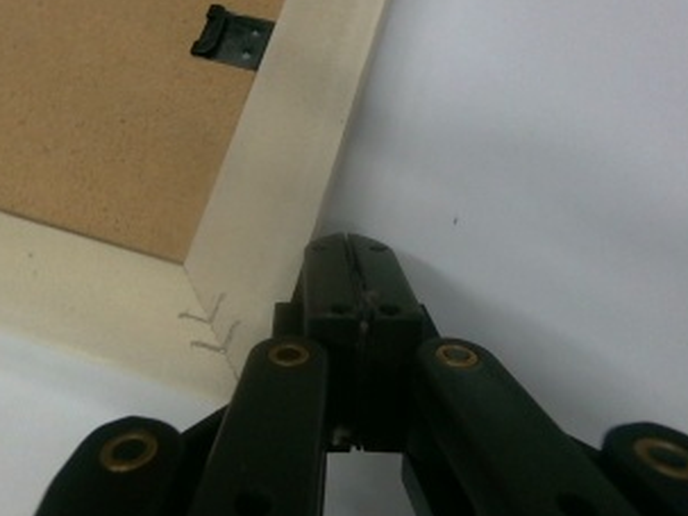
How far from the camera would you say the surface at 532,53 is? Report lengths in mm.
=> The surface at 532,53 sits about 136 mm away.
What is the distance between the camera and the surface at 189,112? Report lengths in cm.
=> Maybe 14 cm.
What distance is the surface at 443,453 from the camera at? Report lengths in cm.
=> It's roughly 7 cm from the lens.
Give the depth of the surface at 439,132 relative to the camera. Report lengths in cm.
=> About 13 cm from the camera.
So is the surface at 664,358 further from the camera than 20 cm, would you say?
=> No
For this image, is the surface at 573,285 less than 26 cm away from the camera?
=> Yes
